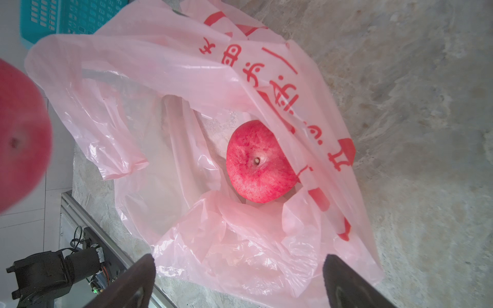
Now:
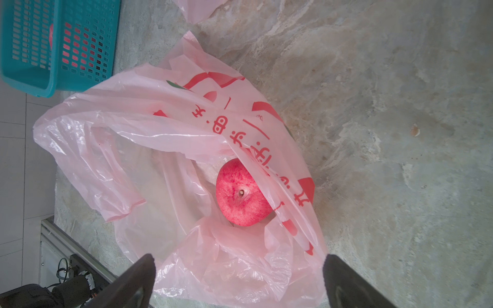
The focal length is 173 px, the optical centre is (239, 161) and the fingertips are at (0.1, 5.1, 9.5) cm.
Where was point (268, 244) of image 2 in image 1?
[287, 227]
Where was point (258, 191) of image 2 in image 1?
[278, 156]
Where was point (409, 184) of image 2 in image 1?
[492, 160]
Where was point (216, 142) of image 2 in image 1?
[225, 80]
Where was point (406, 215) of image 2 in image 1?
[483, 202]
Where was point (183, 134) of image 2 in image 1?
[184, 63]
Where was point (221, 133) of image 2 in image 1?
[231, 66]
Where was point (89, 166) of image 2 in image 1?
[82, 105]
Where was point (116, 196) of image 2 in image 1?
[114, 146]
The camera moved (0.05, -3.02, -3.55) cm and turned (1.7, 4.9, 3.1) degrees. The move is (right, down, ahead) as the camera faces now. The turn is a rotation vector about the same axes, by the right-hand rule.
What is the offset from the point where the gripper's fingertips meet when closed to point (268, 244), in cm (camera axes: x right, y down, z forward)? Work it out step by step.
Same point in image 1: (287, 227)
Lens distortion: small, but non-square pixels can throw off triangulation
Depth ≈ 19.0 cm
Right of the camera ≈ 3.2 cm
Down from the camera ≈ 8.5 cm
Offset = (right, down, depth) - fingertips = (3.2, 8.5, 19.0) - (0.1, 5.1, 9.5) = (3.1, 3.4, 9.5) cm
If I closed now, would that point be between the fingertips? no
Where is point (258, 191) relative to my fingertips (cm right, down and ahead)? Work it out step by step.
Same point in image 1: (278, 156)
Lens distortion: small, but non-square pixels can throw off triangulation
Depth ≈ 19.2 cm
Right of the camera ≈ 2.2 cm
Down from the camera ≈ 3.1 cm
Offset = (right, down, depth) - fingertips = (2.2, 3.1, 19.2) - (0.1, 5.1, 9.5) = (2.1, -2.0, 9.7) cm
If I closed now, would that point be between the fingertips? no
